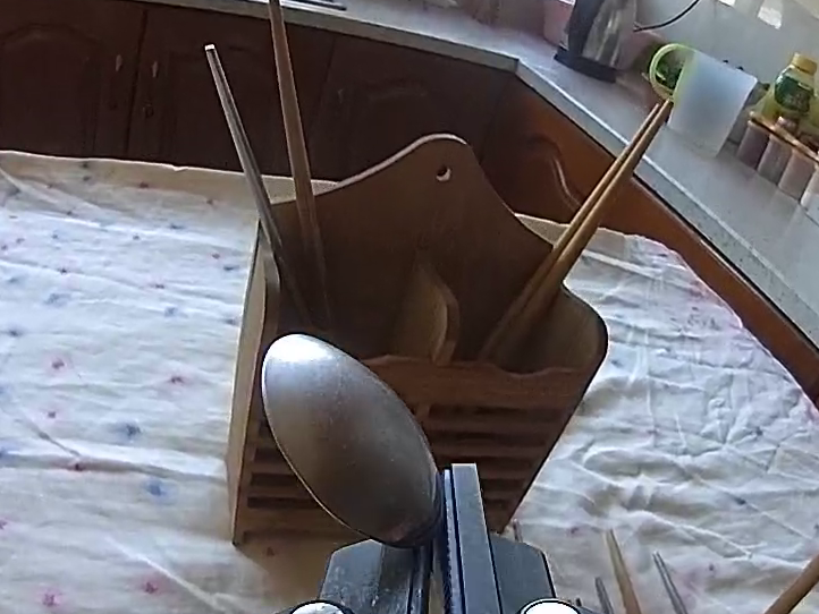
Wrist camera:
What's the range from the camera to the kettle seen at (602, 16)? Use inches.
about 53.4 inches
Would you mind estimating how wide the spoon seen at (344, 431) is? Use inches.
about 0.7 inches
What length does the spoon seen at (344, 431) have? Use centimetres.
about 3.7 centimetres
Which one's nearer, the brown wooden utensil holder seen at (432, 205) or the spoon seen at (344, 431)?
the spoon
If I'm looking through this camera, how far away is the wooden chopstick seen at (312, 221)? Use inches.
about 11.4 inches
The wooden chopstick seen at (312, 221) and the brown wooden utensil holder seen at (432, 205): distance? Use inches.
about 2.1 inches
